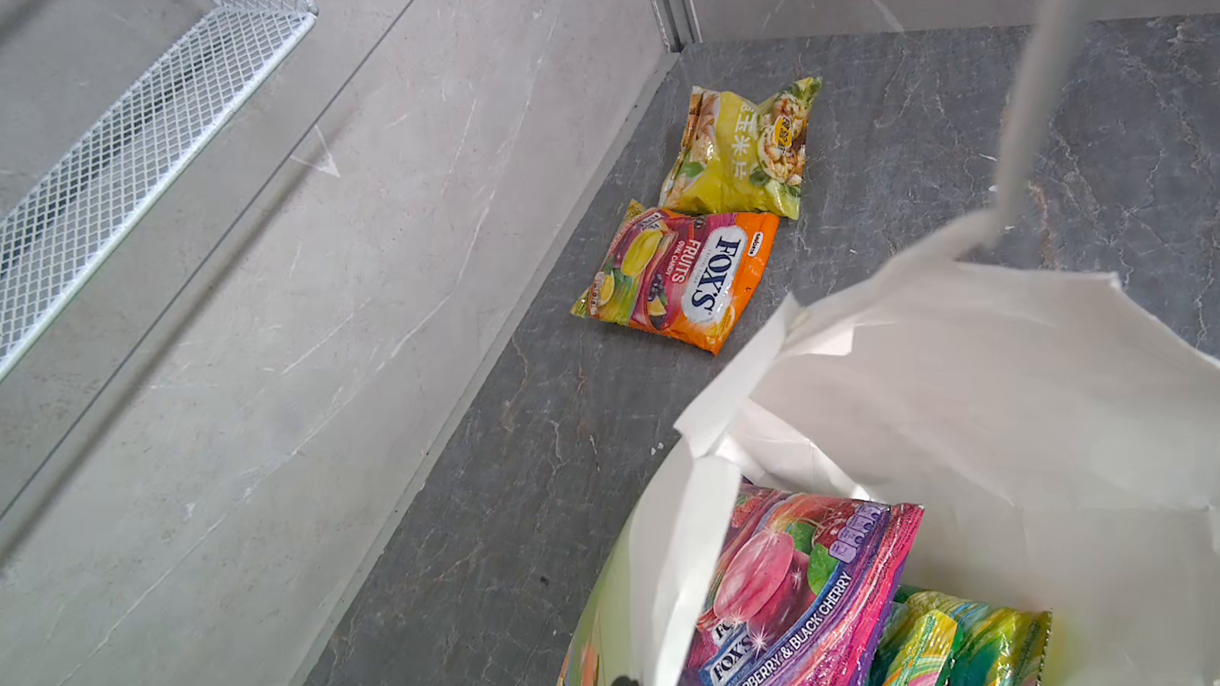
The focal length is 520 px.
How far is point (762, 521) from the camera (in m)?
0.214
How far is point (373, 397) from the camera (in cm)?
46.9
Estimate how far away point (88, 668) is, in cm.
35.3
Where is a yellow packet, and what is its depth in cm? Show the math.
Pixel: (742, 149)
Opposite edges: (683, 134), (806, 155)
Span in the image = √((806 − 683)² + (155 − 134)²) = 125 px
True span ≈ 11.7 cm
Depth = focal length × true span / span in the image = 520 × 11.7 / 125 = 48.7 cm
